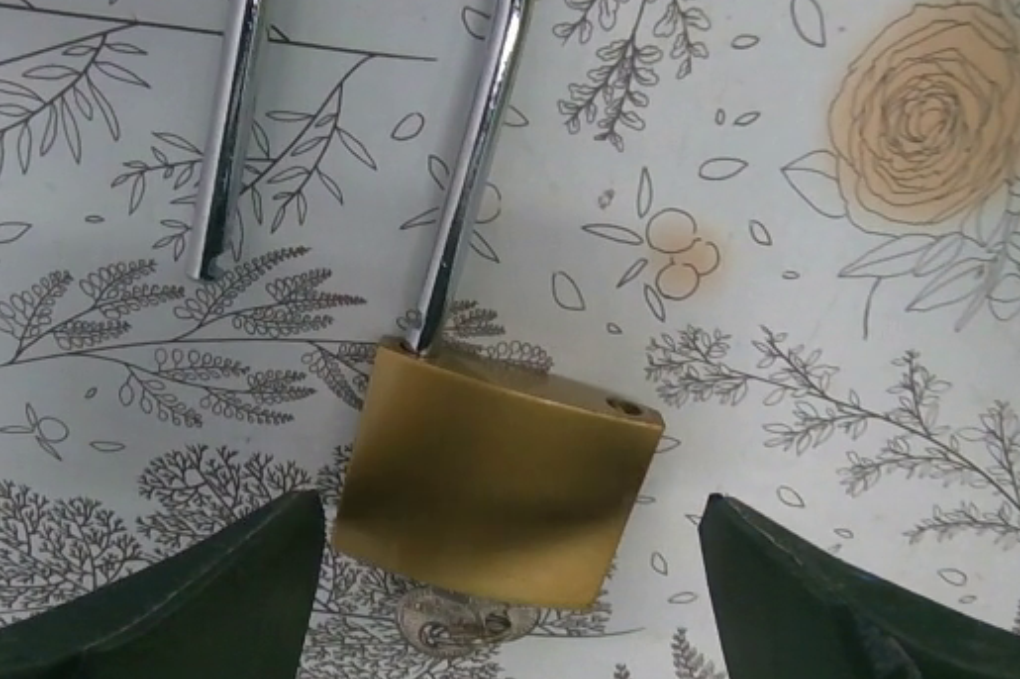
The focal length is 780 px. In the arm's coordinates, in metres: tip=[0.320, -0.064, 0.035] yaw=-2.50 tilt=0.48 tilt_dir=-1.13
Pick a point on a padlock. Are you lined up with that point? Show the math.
Padlock: at (498, 472)
Spot straight below the gripper: (512, 514)
Error right in the image ≈ -0.002 m
Error up in the image ≈ 0.009 m
Image right, in the arm's axes = (cos(yaw), sin(yaw)) = (cos(-2.50), sin(-2.50)) = (-0.801, -0.598)
Image up, in the arm's axes = (-sin(yaw), cos(yaw)) = (0.598, -0.801)
Move = error right × image right + error up × image up = -0.002 × (-0.801, -0.598) + 0.009 × (0.598, -0.801) = (0.007, -0.006) m
Goal = tip + move = (0.320, -0.064) + (0.007, -0.006) = (0.327, -0.070) m
Length of the move = √(0.007² + (-0.006)²) = 0.009 m
Lined up (within 0.02 m)? 0.009 < 0.02, so yes
